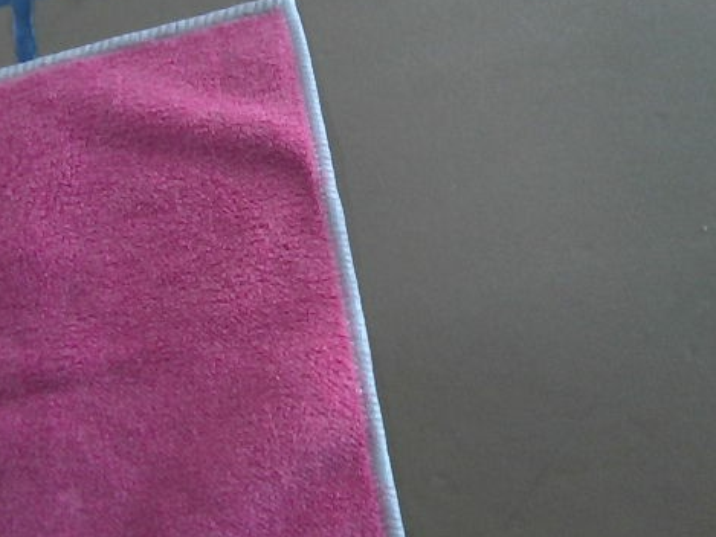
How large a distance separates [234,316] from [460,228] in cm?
8.6

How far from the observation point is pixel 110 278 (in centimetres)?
26.0

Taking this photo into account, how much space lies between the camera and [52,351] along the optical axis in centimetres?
25.6

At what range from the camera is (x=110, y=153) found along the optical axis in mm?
272

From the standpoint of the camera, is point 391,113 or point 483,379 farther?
point 391,113

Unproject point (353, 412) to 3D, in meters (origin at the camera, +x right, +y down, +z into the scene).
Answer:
(-0.002, 0.049, 0.238)

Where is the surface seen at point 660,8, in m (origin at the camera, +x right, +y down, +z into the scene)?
(0.109, -0.094, 0.259)

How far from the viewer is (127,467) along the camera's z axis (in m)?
0.244

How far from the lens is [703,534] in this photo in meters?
0.222

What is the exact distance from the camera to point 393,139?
261 mm

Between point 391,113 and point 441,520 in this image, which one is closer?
point 441,520

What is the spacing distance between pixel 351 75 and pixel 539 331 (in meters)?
0.118

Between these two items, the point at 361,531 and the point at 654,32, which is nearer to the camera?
the point at 361,531

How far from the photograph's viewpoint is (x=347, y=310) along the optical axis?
0.814 ft

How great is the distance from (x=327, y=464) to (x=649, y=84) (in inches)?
6.84

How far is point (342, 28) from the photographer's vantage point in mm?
274

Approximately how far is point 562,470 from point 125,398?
151 millimetres

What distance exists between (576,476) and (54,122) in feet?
0.766

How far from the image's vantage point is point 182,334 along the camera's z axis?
0.252m

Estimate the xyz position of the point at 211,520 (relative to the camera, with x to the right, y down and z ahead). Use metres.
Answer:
(-0.049, 0.085, 0.235)

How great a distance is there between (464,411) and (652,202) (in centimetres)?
9.6
